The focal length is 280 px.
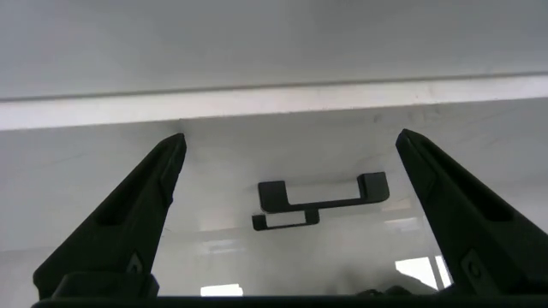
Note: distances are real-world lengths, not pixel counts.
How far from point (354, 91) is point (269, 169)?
0.074m

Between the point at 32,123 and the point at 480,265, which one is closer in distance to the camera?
the point at 480,265

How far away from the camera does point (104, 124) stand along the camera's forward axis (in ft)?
0.356

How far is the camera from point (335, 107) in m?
0.117

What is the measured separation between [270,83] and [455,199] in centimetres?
7.9

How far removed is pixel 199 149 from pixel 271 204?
7.9 cm

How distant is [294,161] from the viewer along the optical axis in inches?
6.56

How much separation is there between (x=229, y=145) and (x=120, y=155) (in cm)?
5.2

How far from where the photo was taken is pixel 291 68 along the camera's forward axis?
11.0 centimetres

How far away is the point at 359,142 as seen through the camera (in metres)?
0.152

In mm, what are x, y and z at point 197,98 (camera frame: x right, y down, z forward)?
(-31, -25, 116)

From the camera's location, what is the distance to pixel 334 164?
0.178 meters

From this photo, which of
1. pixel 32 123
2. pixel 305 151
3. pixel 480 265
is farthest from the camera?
pixel 305 151

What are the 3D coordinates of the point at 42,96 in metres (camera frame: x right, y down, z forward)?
(-0.092, -0.025, 0.111)

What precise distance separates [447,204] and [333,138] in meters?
0.064

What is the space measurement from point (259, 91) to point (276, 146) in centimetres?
3.7

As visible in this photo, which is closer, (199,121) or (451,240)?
(451,240)

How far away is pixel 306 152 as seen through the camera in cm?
15.7

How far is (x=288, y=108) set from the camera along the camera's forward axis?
0.116 metres

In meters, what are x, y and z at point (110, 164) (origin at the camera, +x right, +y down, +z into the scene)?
(-0.083, 0.003, 0.141)

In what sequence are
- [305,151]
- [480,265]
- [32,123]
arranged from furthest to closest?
[305,151] > [32,123] > [480,265]

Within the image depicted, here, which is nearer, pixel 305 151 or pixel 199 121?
pixel 199 121

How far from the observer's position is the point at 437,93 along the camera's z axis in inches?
4.88
